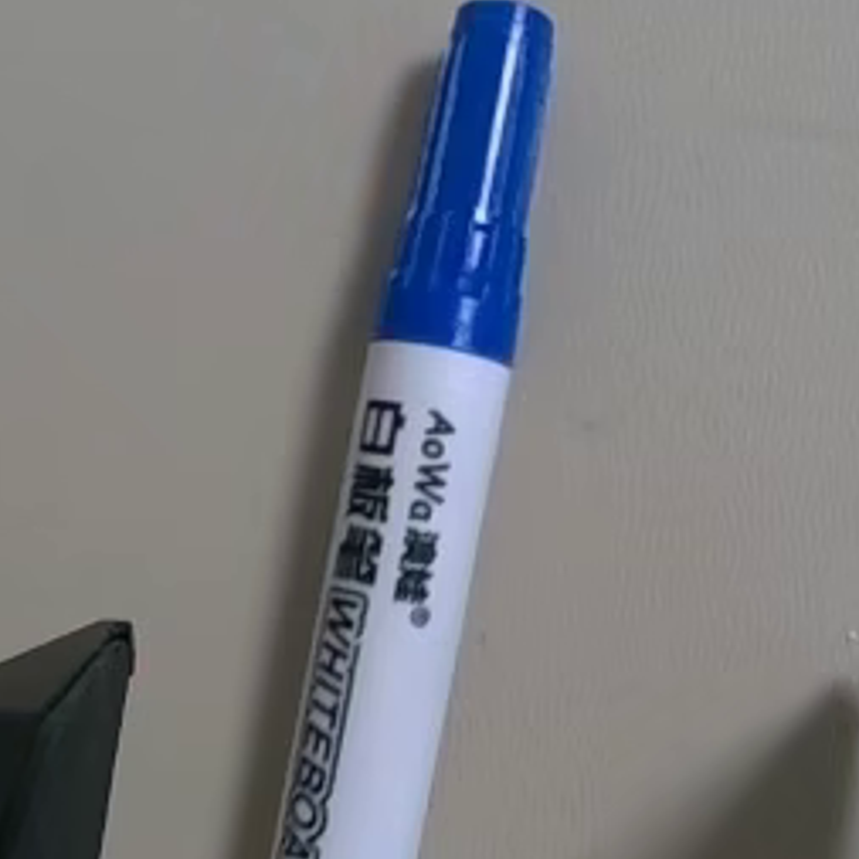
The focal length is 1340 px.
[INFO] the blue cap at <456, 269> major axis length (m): 0.034
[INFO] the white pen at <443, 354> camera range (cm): 12.6
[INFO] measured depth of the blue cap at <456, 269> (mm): 125
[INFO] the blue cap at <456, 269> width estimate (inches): 0.4
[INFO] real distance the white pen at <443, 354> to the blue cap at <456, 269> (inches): 0.3
